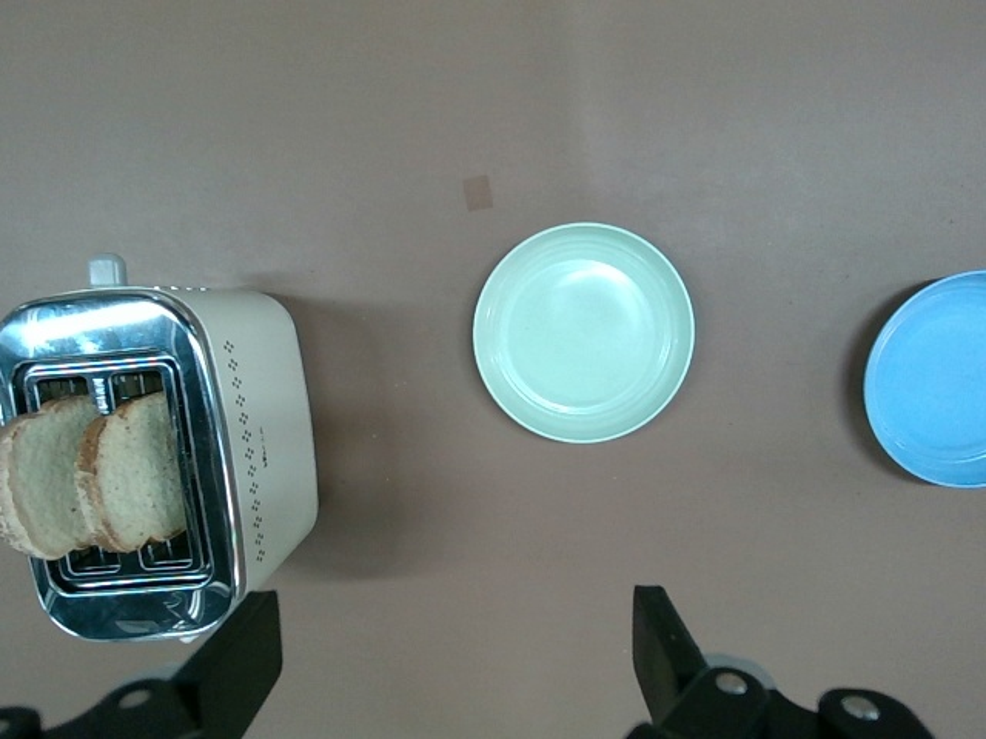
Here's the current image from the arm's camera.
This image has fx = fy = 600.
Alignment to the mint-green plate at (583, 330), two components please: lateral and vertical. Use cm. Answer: right 8.9, up 7.0
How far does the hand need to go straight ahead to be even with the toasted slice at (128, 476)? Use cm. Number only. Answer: 22.0
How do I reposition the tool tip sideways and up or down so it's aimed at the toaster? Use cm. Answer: left 24.6, up 6.4
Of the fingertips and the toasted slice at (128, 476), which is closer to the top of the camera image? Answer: the toasted slice at (128, 476)
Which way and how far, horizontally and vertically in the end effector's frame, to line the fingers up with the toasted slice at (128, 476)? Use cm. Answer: left 23.0, down 2.3
